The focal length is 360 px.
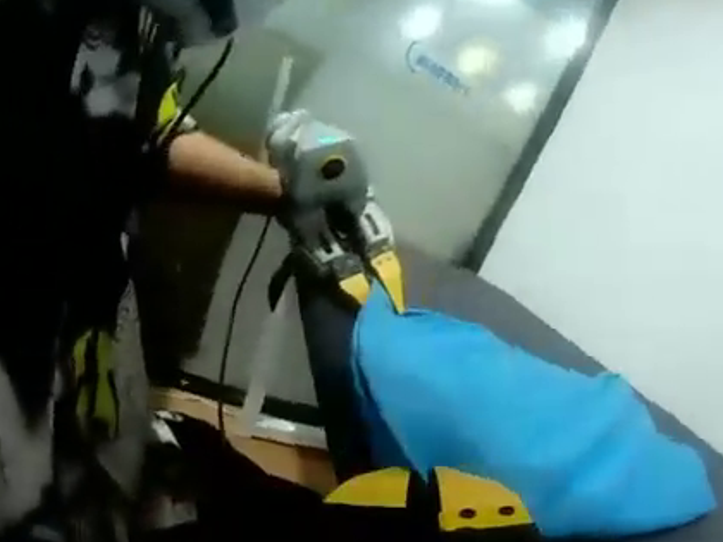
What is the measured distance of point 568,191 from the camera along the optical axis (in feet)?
3.14

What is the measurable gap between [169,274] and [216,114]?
518mm

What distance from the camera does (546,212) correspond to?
3.354 ft

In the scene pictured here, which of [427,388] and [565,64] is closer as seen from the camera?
[427,388]

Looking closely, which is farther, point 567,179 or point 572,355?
point 567,179

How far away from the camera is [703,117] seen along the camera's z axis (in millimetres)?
557

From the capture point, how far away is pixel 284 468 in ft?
3.47

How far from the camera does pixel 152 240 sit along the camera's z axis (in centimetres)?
102.4

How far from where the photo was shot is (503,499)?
0.249ft

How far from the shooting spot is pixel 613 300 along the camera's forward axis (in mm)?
717

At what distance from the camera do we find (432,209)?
3.878 feet

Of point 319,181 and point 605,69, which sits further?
point 605,69

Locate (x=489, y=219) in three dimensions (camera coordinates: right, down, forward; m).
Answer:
(0.448, -0.189, 1.223)

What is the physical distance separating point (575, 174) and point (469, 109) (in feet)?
1.32

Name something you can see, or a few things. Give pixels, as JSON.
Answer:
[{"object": "cloth", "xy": [520, 431]}]

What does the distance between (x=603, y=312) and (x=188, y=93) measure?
4.175 ft

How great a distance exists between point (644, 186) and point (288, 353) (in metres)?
1.19

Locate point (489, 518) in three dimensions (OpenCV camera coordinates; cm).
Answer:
(2.9, 6.0, 6.9)
